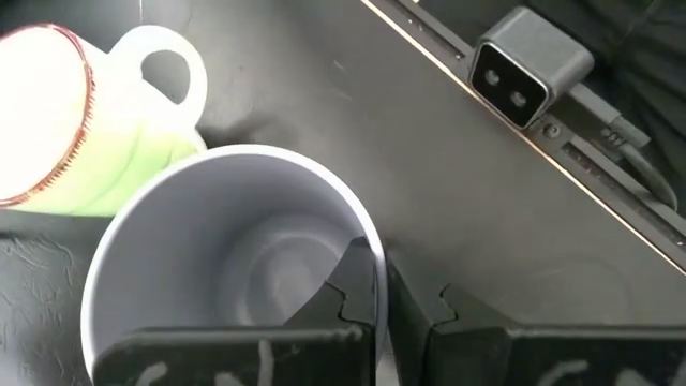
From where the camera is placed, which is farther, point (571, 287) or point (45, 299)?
point (45, 299)

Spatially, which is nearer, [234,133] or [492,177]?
[492,177]

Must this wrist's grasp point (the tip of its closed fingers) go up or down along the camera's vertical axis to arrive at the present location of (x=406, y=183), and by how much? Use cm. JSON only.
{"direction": "up", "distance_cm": 2.6}

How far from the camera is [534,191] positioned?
188 mm

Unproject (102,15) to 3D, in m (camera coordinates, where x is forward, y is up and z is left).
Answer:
(0.310, 0.163, 0.220)

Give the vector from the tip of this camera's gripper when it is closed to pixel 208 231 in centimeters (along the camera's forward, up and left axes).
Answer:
(2.8, 0.5, 6.4)

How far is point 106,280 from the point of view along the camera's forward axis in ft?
0.330

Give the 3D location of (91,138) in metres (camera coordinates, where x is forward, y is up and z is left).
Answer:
(0.147, 0.024, 0.108)

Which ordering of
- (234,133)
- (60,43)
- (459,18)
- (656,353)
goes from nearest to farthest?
1. (656,353)
2. (60,43)
3. (459,18)
4. (234,133)

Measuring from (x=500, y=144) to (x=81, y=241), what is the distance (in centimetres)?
30.6

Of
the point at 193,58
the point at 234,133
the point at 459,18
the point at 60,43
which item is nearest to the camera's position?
the point at 60,43

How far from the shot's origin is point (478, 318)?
5.8 cm

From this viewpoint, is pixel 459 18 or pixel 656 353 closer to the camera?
pixel 656 353

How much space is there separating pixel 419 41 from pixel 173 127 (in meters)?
0.161

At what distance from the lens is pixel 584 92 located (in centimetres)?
15.8

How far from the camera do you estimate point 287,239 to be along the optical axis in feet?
0.518

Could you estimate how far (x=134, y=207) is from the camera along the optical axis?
10.5 cm

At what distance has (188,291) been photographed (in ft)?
0.444

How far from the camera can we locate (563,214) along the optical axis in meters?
0.182

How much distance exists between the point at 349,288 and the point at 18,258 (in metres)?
0.340

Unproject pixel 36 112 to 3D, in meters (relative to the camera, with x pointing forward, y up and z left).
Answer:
(0.156, 0.038, 0.140)

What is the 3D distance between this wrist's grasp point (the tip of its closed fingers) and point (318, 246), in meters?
0.051

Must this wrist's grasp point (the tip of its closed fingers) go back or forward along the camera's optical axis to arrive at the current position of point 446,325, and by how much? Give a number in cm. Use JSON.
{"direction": "back", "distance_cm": 5.3}

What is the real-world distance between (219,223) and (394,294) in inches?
3.36

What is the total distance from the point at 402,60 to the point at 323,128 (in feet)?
0.220

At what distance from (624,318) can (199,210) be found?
0.651 feet

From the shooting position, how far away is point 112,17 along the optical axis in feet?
1.003
